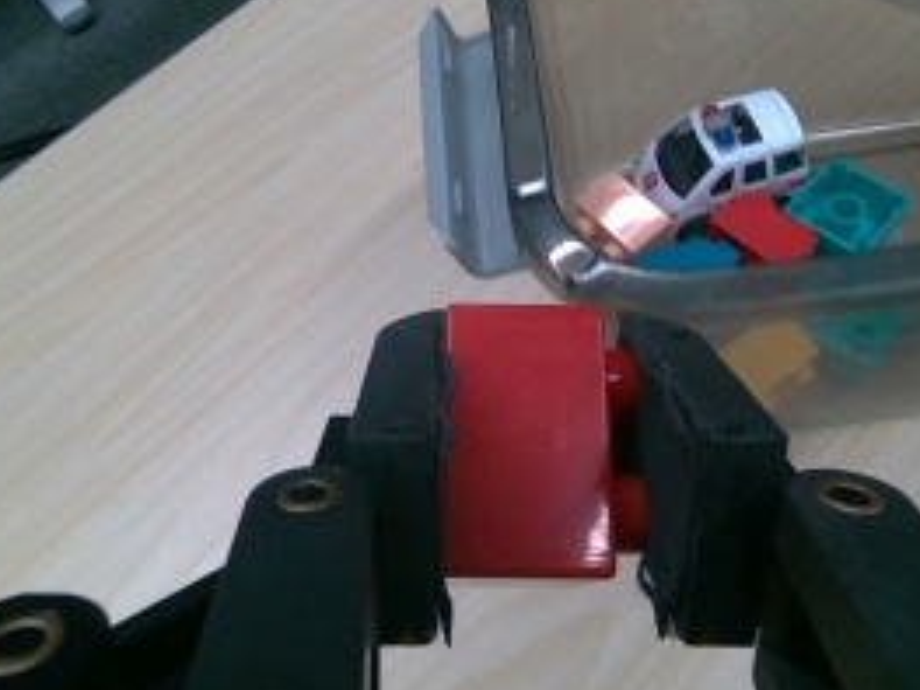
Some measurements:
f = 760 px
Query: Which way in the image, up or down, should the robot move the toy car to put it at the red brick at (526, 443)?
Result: Down.
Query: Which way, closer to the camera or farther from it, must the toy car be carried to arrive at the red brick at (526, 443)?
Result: Closer.
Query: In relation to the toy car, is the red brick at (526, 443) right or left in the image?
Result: Left.
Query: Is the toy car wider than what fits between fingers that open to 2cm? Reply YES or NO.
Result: YES.
